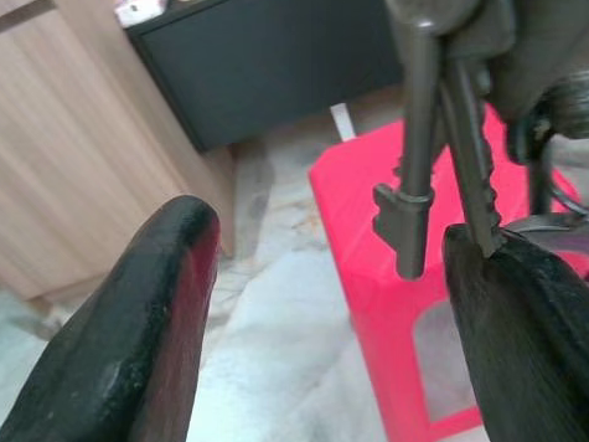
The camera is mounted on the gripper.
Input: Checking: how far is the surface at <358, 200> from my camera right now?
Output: 62.4 centimetres
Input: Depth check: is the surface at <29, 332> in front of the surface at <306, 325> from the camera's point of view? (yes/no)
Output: no
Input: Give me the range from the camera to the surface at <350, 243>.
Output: 58.0 centimetres
